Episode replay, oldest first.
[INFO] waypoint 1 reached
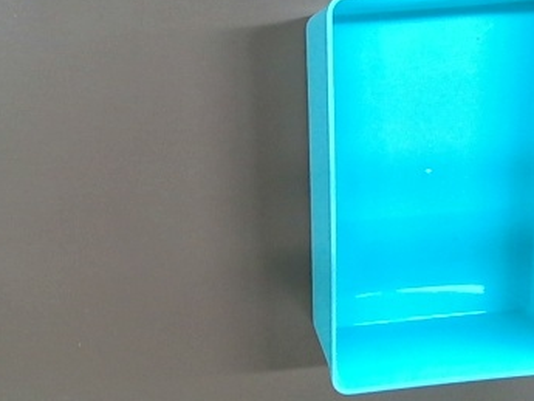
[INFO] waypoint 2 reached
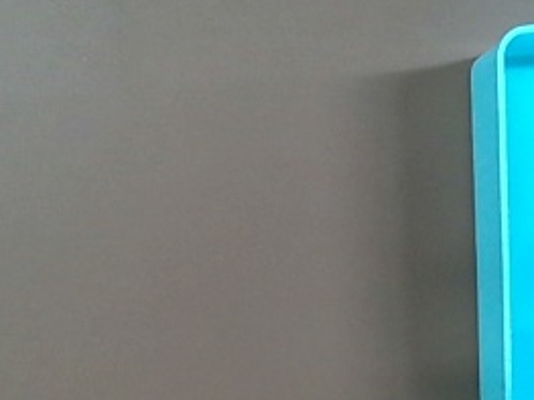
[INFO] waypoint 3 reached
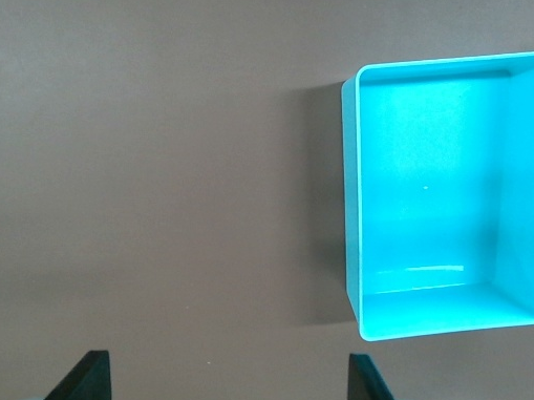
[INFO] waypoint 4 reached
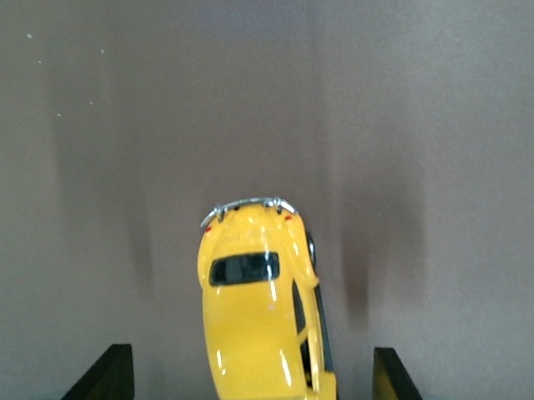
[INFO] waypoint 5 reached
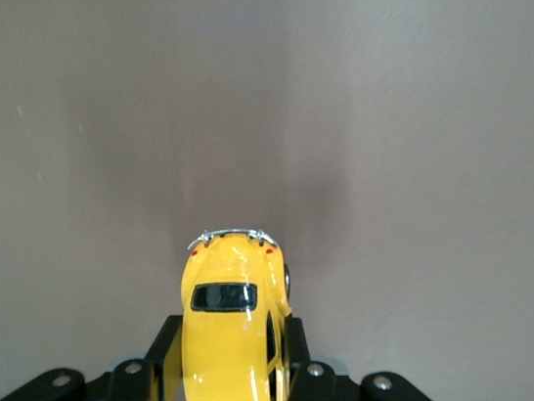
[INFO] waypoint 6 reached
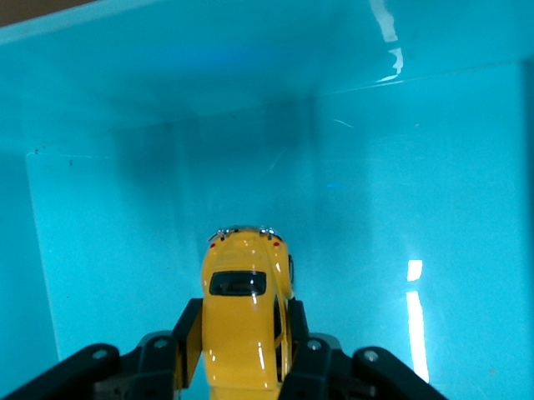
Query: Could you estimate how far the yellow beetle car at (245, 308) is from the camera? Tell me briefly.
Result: The z-distance from the camera to the yellow beetle car at (245, 308) is 145mm.
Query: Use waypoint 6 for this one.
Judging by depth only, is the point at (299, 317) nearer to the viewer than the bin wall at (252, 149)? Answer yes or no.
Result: yes
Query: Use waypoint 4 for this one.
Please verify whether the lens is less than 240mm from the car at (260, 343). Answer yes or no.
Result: yes
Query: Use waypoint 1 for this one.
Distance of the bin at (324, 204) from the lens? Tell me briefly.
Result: The distance from the camera to the bin at (324, 204) is 512mm.
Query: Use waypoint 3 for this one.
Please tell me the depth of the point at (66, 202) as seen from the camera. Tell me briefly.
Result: The point at (66, 202) is at a depth of 528mm.
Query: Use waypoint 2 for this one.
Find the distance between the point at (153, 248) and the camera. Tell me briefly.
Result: Relative to the camera, the point at (153, 248) sits at a depth of 542mm.
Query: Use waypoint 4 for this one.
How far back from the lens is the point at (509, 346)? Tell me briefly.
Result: The point at (509, 346) is at a depth of 158mm.
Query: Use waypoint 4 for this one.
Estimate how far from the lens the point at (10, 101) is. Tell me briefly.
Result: The distance from the camera to the point at (10, 101) is 191mm.
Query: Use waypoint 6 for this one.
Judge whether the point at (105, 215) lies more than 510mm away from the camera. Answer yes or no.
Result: no
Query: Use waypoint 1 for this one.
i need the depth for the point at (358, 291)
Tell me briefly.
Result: The point at (358, 291) is at a depth of 603mm.
